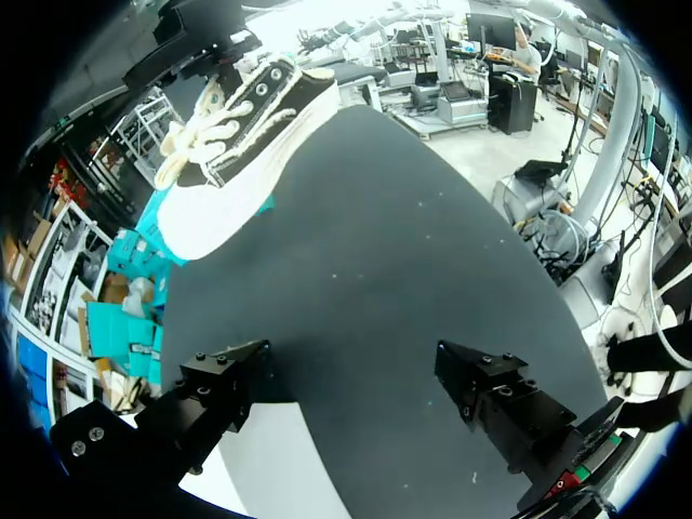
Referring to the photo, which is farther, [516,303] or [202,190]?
[516,303]

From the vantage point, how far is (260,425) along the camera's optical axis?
0.222 metres

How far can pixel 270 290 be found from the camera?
328 millimetres

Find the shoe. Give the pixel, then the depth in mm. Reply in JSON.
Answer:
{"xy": [233, 134], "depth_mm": 129}

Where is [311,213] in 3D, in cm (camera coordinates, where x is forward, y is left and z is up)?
(39.1, 7.4, 9.3)

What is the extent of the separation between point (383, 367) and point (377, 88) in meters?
3.371

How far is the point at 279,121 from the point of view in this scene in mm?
135

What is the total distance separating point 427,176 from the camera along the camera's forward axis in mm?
370

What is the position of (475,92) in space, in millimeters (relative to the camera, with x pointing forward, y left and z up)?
(1417, -1117, 1602)

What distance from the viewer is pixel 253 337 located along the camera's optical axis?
0.294 m

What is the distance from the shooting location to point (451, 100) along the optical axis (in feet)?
4.630

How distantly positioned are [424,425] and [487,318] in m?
0.139

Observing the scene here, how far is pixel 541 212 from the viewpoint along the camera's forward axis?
710 mm

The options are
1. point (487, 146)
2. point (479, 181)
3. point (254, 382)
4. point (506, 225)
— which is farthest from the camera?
point (487, 146)

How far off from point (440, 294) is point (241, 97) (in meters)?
0.285

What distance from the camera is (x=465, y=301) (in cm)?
24.7

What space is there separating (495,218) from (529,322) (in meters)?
0.162

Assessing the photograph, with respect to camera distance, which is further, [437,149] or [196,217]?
[437,149]
